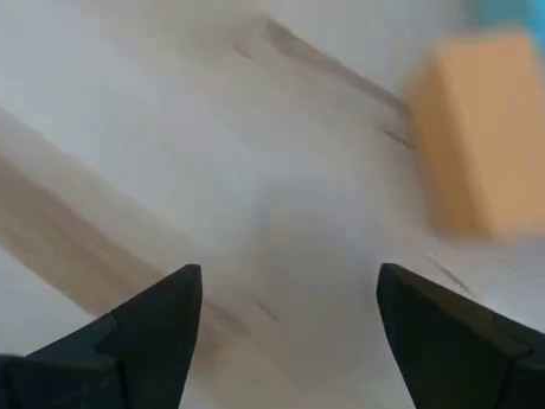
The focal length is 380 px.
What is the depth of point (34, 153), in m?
0.142
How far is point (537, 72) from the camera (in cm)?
11.0
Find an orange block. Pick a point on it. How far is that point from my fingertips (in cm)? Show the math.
Where the fingertips would meet: pixel (292, 281), depth ≈ 10.9 cm
Orange block: pixel (502, 184), depth ≈ 10.8 cm
Ahead = object depth − fingertip depth = 10.8 − 10.9 = -0.1 cm
Right of the fingertips ≈ 6.0 cm
Down from the fingertips ≈ -2.8 cm
Straight-line distance = √(ahead² + right² + down²) = √((-0.1)² + 6.0² + (-2.8)²) = 6.6 cm
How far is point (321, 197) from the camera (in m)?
0.138
